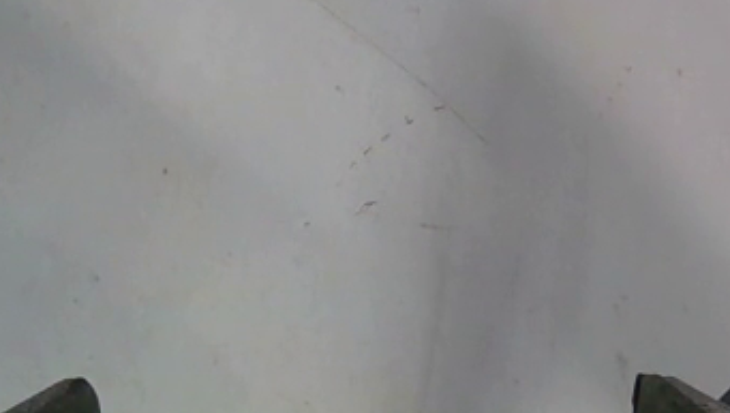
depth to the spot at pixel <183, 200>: 25.0 cm
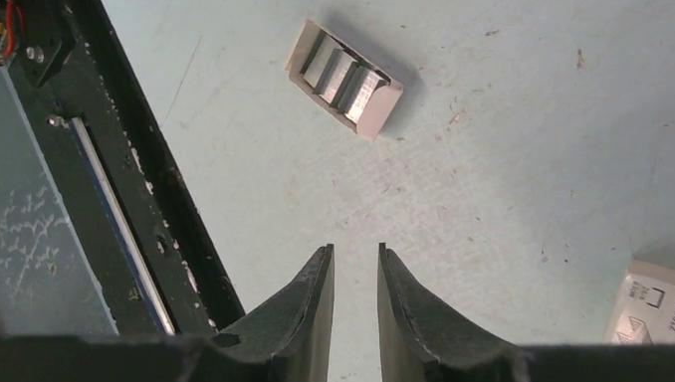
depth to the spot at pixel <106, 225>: 36.1 cm
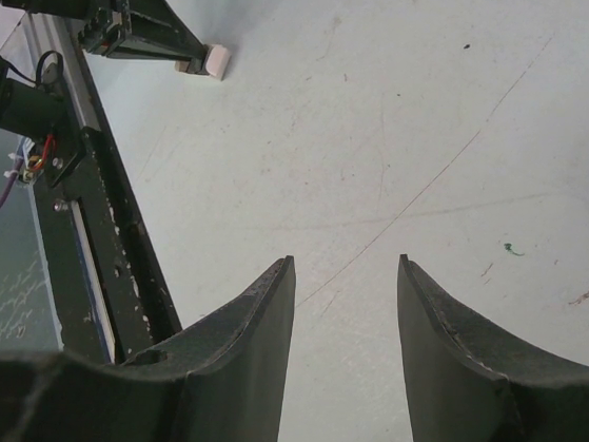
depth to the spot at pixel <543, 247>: 23.9 cm
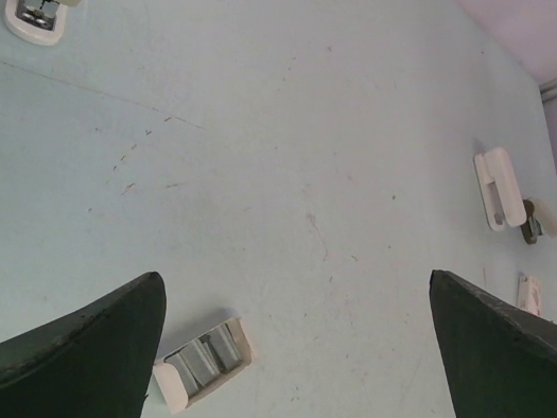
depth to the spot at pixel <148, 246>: 28.2 cm
